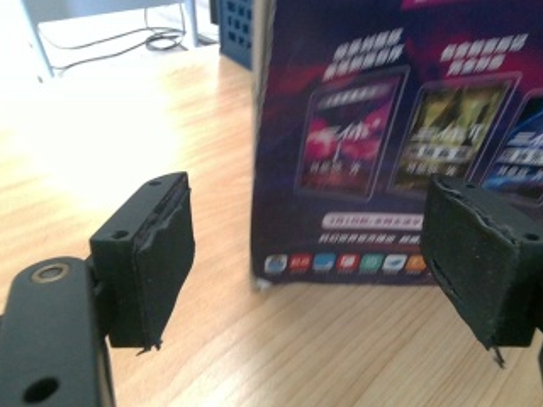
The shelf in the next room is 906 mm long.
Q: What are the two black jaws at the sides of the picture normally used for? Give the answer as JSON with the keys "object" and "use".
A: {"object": "gripper jaws", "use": "grasping and holding things"}
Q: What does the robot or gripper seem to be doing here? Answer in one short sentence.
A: It seems to be reaching with open jaws towards a printed item standing on the table.
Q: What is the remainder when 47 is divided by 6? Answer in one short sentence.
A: The remainder is 5.
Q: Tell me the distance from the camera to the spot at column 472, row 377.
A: 7.7 inches
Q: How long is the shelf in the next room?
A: 906 mm
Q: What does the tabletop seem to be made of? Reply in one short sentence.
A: It seems to be made of light-coloured wood or a wood-effect laminate.
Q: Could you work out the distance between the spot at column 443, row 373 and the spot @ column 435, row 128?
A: 5.3 inches
